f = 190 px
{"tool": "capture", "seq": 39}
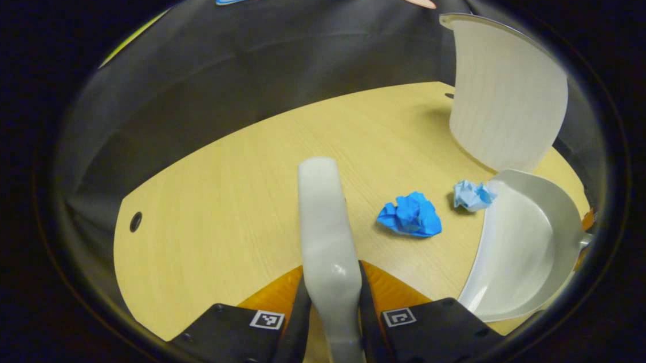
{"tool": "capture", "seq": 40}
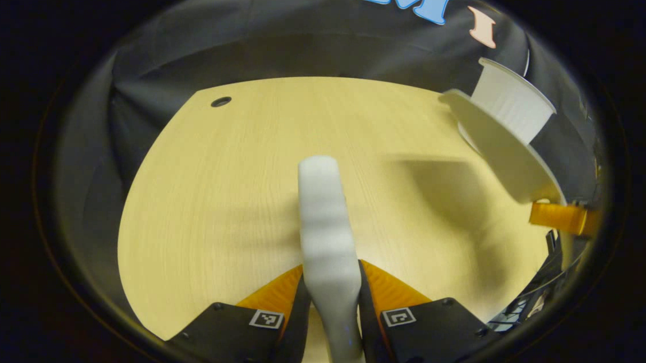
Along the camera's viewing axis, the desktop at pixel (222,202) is 23 centimetres out.
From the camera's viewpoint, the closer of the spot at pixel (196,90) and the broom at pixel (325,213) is the broom at pixel (325,213).
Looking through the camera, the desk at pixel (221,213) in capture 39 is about 21 centimetres away.
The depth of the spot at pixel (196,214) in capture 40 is 22 centimetres.
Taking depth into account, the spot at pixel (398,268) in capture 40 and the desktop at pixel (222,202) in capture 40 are 26 centimetres apart.
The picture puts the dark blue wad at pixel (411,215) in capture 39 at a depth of 15 centimetres.
